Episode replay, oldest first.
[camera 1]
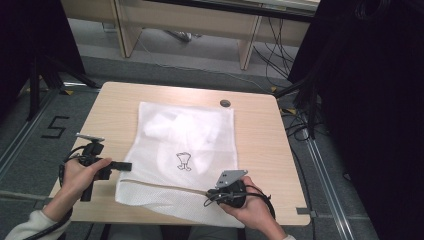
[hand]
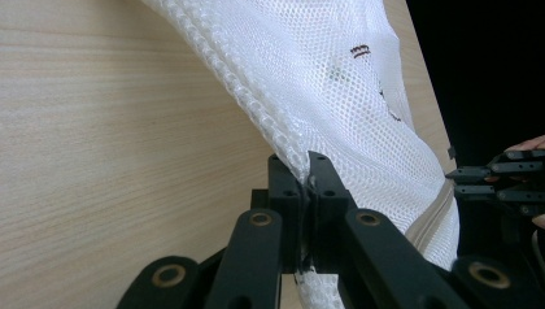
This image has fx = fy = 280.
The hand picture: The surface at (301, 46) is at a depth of 210 mm.
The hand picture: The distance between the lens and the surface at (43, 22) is 118 mm.
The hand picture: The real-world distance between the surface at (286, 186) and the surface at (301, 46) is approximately 155 mm.
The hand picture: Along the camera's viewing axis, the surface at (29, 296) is 100 mm out.
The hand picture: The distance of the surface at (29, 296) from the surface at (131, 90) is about 93 mm.
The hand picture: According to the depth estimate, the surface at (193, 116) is 163 mm from the camera.
